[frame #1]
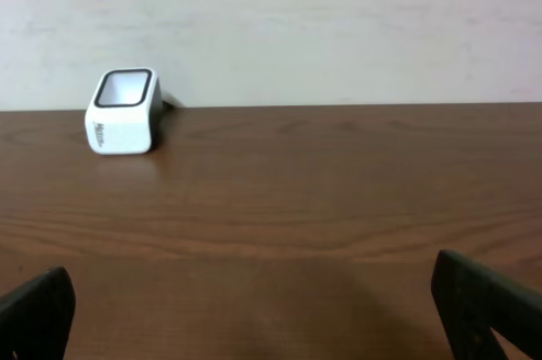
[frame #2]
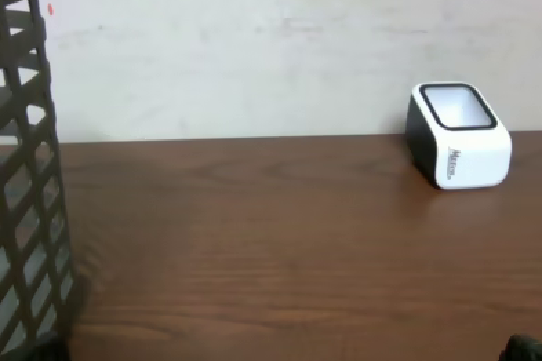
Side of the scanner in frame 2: right.
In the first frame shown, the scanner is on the left.
